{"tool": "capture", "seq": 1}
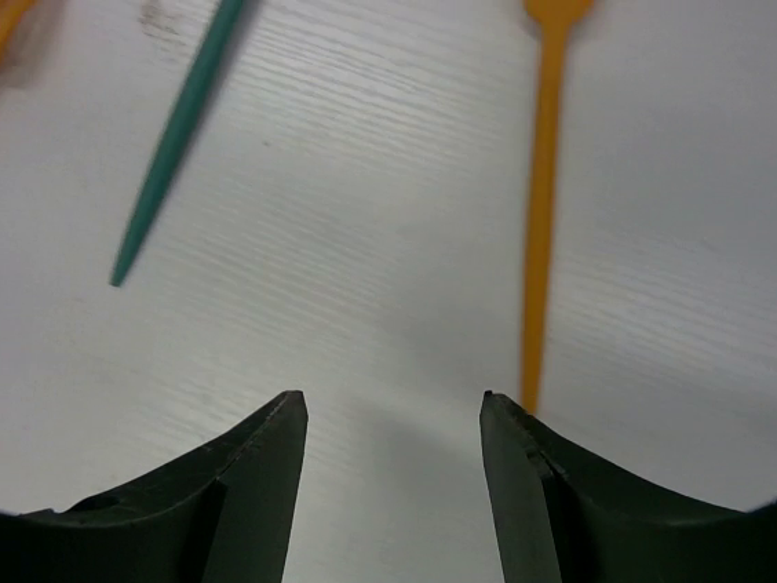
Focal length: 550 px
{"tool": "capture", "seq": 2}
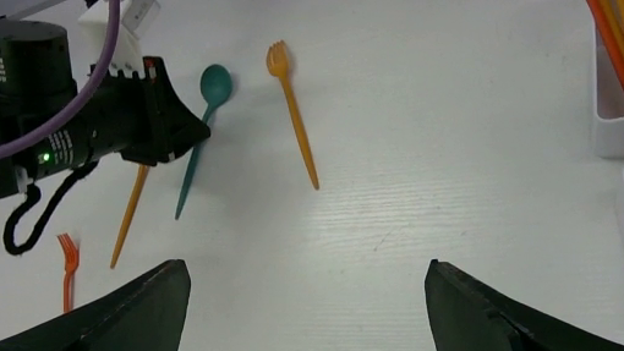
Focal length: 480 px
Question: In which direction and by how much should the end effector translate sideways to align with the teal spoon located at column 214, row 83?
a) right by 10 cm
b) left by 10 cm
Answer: b

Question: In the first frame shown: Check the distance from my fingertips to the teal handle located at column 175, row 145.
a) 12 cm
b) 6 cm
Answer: a

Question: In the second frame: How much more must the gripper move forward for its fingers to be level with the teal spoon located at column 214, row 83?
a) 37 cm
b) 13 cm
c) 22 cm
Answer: a

